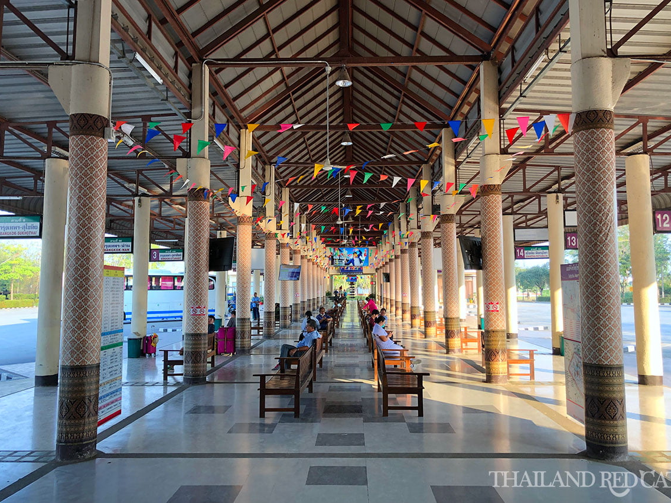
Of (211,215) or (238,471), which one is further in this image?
(211,215)

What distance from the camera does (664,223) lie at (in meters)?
11.9

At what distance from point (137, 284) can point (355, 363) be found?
23.1 feet

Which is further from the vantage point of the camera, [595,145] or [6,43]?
[6,43]

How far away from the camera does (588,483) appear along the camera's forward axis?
4.49 meters

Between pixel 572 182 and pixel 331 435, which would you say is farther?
pixel 572 182

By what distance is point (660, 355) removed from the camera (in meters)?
8.98

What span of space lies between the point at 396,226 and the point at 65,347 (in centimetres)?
2462

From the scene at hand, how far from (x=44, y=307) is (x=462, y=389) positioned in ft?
28.9

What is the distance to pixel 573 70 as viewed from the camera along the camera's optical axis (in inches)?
229

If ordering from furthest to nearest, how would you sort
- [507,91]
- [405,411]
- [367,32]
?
[367,32] > [507,91] > [405,411]

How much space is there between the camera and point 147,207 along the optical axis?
1381cm

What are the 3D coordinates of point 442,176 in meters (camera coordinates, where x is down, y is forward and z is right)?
(-2.39, 14.10, 3.43)

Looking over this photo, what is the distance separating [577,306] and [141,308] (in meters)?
11.7

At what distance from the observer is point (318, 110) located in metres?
17.2

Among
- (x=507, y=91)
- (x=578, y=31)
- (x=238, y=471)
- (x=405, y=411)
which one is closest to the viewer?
(x=238, y=471)

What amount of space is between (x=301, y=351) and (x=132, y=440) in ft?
11.4

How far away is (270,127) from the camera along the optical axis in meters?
12.3

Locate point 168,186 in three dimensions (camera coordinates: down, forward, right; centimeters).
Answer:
(-262, 1788, -675)

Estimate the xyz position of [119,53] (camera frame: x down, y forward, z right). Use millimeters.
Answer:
(-3294, 7352, -3597)

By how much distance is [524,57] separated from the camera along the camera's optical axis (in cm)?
858

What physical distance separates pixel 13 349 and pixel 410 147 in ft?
53.6

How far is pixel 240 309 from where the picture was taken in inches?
564
